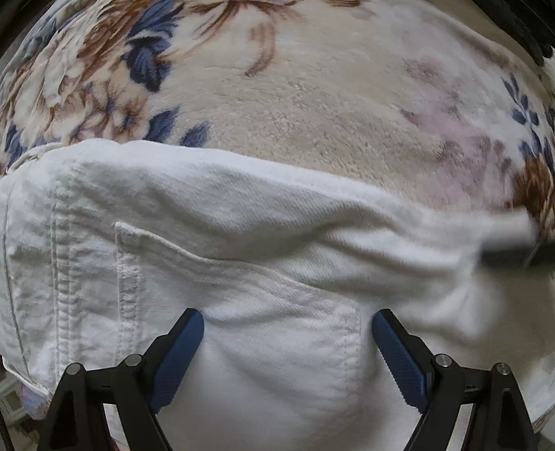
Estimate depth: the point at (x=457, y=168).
4.0 inches.

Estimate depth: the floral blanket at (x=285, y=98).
3.9 inches.

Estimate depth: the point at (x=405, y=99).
3.9 inches.

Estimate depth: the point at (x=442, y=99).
3.9 inches.

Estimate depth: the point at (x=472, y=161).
3.8 inches.

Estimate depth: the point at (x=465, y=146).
3.8 inches.

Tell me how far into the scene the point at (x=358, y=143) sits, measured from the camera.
3.9 inches.

